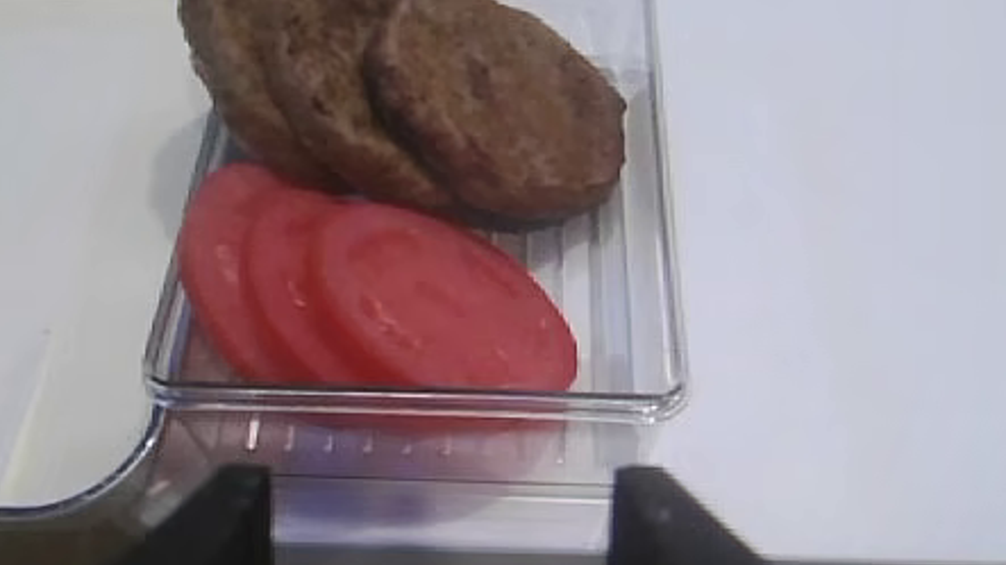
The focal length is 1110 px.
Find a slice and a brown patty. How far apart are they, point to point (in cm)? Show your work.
Slice: pixel (439, 309), depth ~ 30.1 cm
Brown patty: pixel (498, 103), depth ~ 34.5 cm
Offset in the image plane ~ 6.7 cm
Depth offset = 34.5 - 30.1 = 4.4 cm
Straight-line distance = sqrt(offset in the image plane**2 + depth offset**2) = sqrt(6.7**2 + 4.4**2) = 8.0 cm
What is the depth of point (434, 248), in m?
0.32
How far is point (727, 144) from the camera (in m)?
0.38
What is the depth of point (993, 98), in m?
0.39
